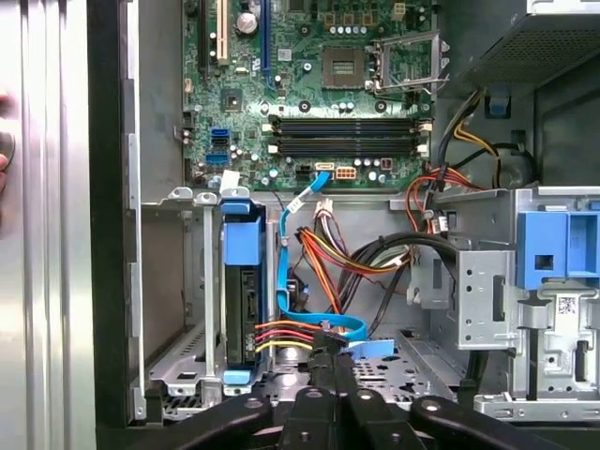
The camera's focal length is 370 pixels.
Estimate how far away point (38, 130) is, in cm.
39.1
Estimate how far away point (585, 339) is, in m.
0.227
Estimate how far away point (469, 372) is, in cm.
24.8
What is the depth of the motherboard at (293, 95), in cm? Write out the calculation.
Real size ≈ 24.6 cm
Edge pixels: (184, 95), (430, 95)
Apparent size = 430 − 184 = 246 px
Distance from the camera = focal length × real size / apparent size = 370 × 24.6 / 246 = 37.0 cm
